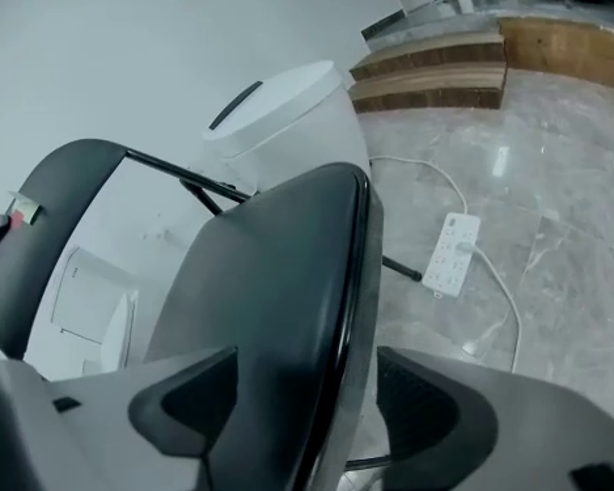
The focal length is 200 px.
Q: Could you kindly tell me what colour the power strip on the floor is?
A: The power strip is white.
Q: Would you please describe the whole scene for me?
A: A black chair with a padded seat and backrest stands in front of a gripper's two fingers, beside a pale wall. Behind it is a white bin-like container, and a white power strip with cables lies on the grey, marble-look floor. Some wooden steps or stacked boards can be seen toward the top right.
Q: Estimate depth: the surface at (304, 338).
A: The depth is 10.4 cm.
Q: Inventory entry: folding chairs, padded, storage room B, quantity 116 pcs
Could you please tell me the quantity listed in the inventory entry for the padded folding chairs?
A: 116 pcs
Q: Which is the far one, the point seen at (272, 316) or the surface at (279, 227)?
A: The surface at (279, 227) is deeper.
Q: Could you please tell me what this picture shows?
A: It shows a black padded folding chair seen from between two gripper fingers, with a white bin and a white power strip on a shiny tiled floor nearby.
